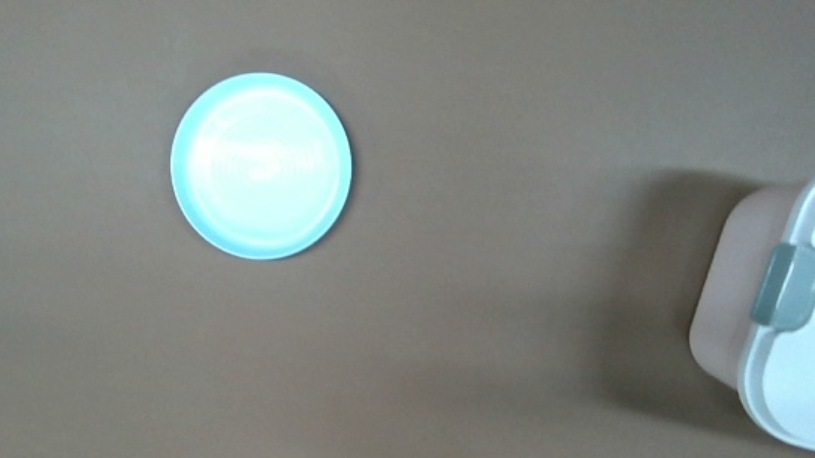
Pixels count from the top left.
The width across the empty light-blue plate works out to 18.7 centimetres.
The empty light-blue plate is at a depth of 59.5 centimetres.
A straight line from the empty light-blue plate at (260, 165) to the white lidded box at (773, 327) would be 47.0 centimetres long.
